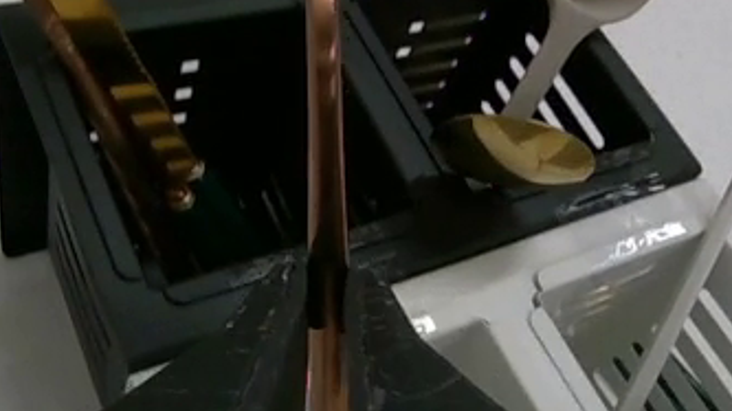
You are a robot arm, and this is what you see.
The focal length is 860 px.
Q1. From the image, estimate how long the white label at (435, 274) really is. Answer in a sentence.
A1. No white label in view, so I can't say.

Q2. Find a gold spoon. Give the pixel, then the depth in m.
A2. (522, 150), 0.215 meters

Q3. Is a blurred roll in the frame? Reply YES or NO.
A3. NO

